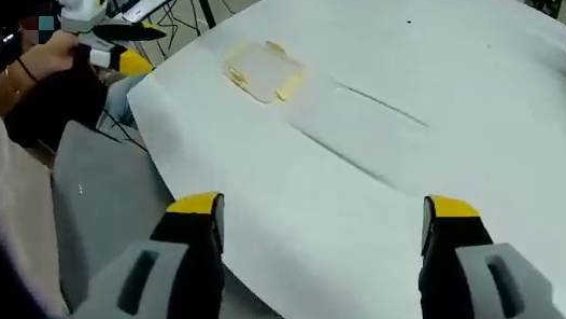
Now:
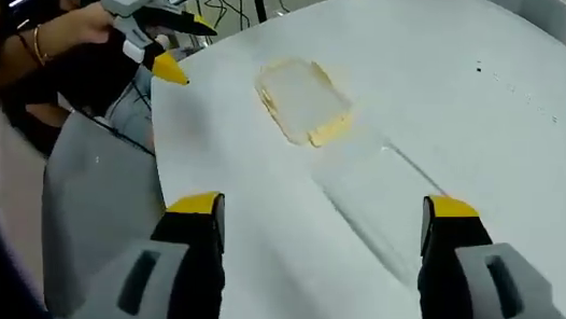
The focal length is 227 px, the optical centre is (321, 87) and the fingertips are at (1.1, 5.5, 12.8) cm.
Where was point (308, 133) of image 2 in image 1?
[275, 91]
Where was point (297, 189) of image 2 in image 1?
[276, 134]
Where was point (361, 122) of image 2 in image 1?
[315, 75]
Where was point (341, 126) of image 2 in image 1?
[300, 81]
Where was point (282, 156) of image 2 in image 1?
[256, 115]
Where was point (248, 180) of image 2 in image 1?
[232, 139]
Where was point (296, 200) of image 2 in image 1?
[277, 143]
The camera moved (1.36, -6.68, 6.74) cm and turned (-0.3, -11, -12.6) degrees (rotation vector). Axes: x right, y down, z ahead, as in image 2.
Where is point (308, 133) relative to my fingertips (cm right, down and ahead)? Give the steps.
In image 1: (275, 91)
Lens distortion: small
Corrected for the turn = (275, 91) rotated by (0.3, 11, 12.6) degrees = (319, 85)
Shift in y = 85 − 133 = -48 px
Pixels from centre = 85 − 87 = -2 px
Depth = (focal length × move down − pixels from centre × move ahead) / shift = (227 × (-6.68) − (-2) × 6.74) / (-48) = (-1516.36 − (-13.48)) / (-48) = -1502.88 / (-48) = 31.3 cm
Right of the camera = (x − centre x) × depth / focal length = (308 − 321) × 31.3 / 227 = -1.8 cm
Down from the camera = (y − centre y) × depth / focal length = (133 − 87) × 31.3 / 227 = 6.3 cm
From the fingertips = (right, down, depth) − fingertips = (-1.8, 6.3, 31.3) − (1.1, 5.5, 12.8) = (-2.9, 0.8, 18.5) cm
Would closing now pinch that exact spot? no
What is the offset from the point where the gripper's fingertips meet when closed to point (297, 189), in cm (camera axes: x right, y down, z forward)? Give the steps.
In image 1: (276, 134)
Lens distortion: too large to triangulate
Estimated depth ≈ 25.3 cm
Right of the camera ≈ -2.9 cm
Down from the camera ≈ 12.2 cm
From the fingertips = (right, down, depth) − fingertips = (-2.9, 12.2, 25.3) − (1.1, 5.5, 12.8) = (-4.0, 6.7, 12.5) cm
Would closing now pinch that exact spot? no
